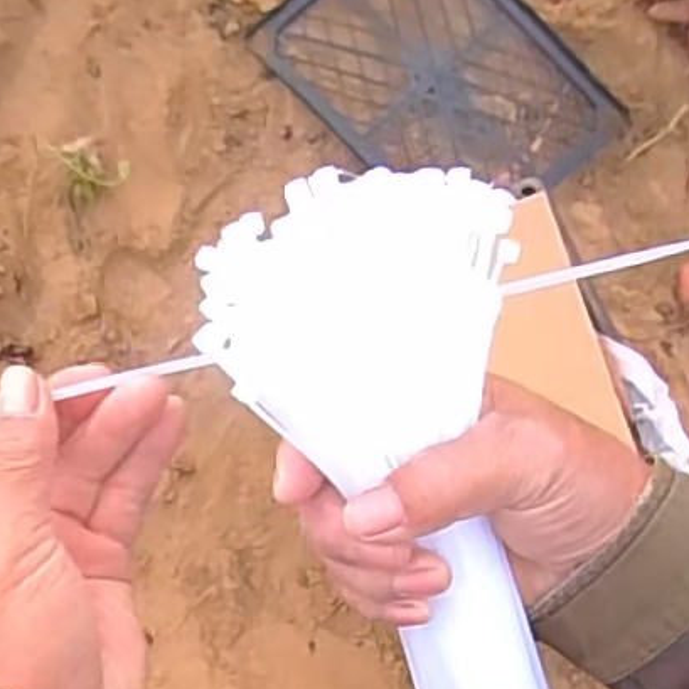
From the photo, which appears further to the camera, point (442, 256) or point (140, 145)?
point (140, 145)

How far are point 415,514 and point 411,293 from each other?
67mm

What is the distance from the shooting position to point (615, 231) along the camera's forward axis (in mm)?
1514

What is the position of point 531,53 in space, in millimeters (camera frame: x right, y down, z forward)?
(276, -423, 1533)

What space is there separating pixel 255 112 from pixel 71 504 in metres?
1.302

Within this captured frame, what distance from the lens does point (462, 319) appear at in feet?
0.978

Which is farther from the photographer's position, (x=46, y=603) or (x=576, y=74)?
(x=576, y=74)

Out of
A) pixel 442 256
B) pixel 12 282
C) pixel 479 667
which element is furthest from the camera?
pixel 12 282

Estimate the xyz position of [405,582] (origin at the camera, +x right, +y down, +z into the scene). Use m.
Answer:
(0.020, 0.079, 0.315)

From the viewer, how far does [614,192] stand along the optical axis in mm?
1520

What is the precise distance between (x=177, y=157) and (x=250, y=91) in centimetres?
15.2

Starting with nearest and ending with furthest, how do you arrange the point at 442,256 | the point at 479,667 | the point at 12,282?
the point at 442,256
the point at 479,667
the point at 12,282

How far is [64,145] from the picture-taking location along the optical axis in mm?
1481

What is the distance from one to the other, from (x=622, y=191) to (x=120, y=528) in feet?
4.264

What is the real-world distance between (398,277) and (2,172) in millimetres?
1352

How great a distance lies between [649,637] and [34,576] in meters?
0.210

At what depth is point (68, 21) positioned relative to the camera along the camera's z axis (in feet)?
5.127

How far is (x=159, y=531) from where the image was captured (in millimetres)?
1357

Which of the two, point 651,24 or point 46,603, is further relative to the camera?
point 651,24

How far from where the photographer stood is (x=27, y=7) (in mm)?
1574

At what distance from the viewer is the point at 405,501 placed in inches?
11.60

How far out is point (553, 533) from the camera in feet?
1.027

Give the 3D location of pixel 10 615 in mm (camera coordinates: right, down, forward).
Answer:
(-103, 84, 291)
